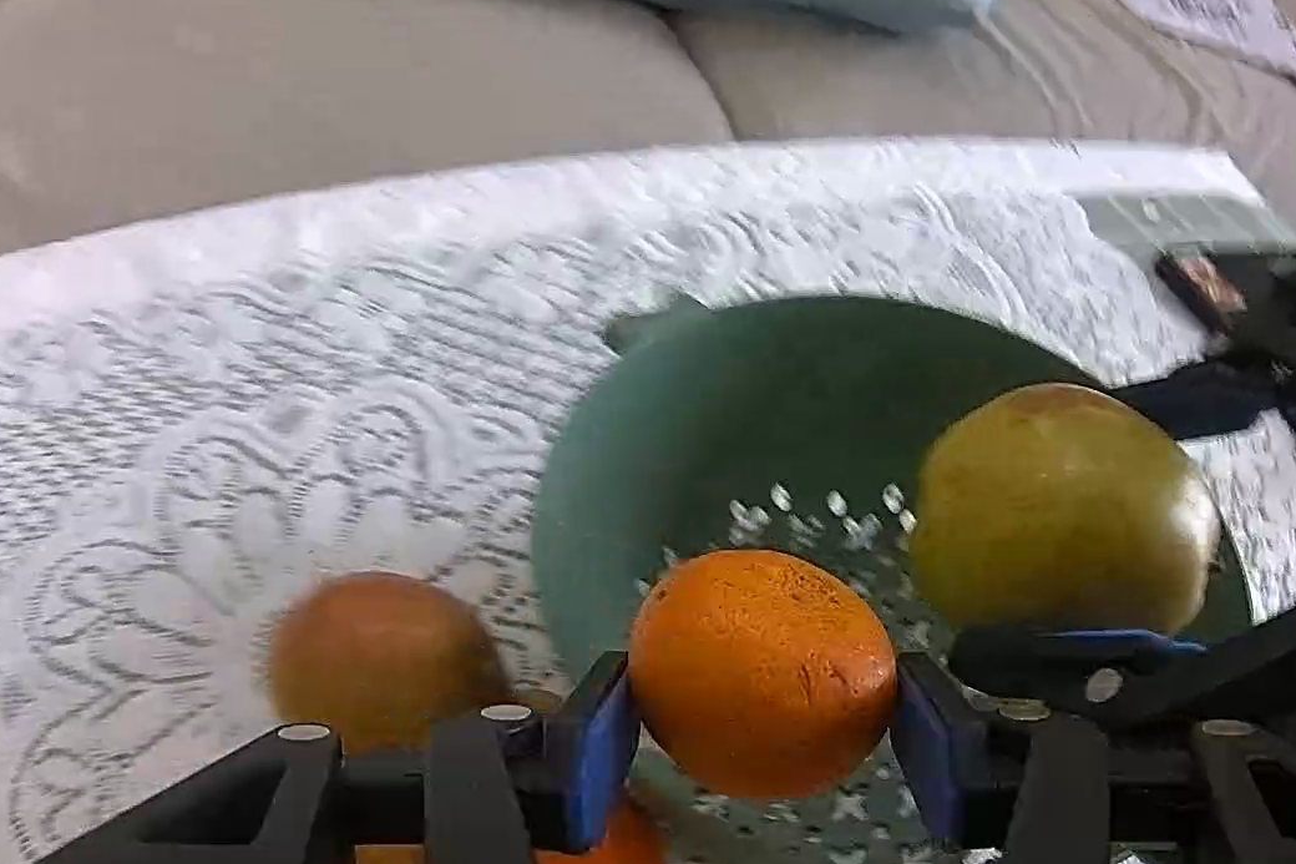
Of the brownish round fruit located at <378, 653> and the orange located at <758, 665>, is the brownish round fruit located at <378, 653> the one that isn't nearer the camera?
yes
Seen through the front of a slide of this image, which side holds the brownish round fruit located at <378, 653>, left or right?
left
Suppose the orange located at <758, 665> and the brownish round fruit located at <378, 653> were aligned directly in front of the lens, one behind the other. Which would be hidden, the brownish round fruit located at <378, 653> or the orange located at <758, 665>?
the brownish round fruit
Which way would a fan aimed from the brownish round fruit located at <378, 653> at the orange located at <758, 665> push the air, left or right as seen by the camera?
right
